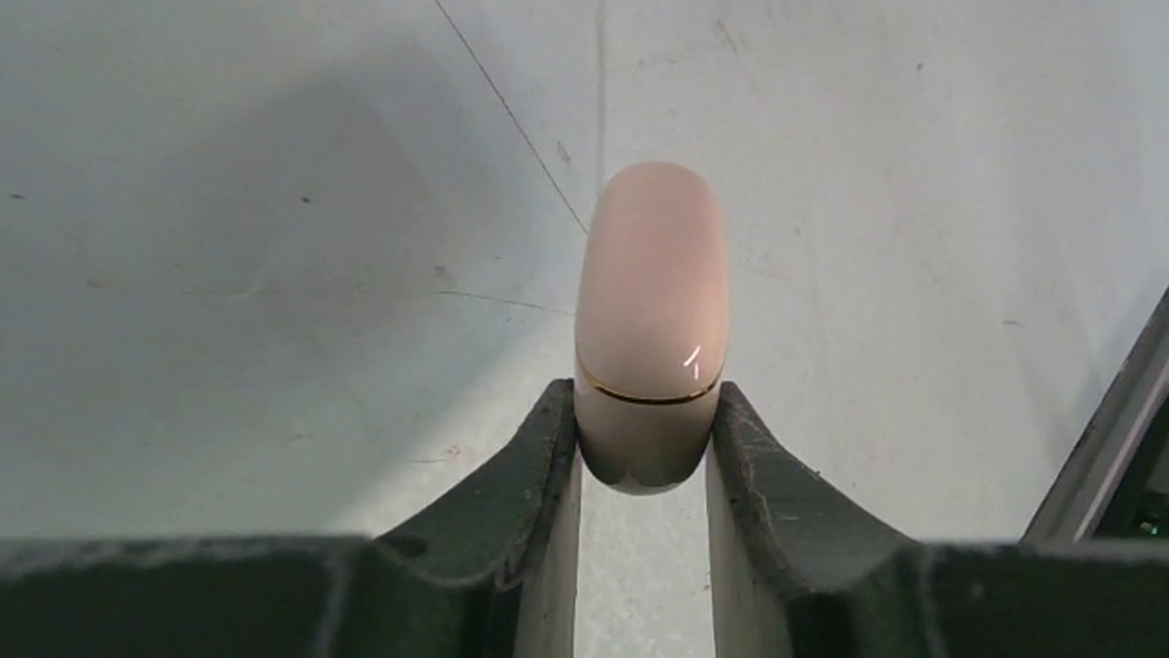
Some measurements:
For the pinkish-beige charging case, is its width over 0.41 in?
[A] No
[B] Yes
[B] Yes
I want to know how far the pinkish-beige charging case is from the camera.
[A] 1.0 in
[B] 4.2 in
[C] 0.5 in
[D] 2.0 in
[B] 4.2 in
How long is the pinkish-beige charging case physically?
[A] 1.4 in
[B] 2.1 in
[B] 2.1 in
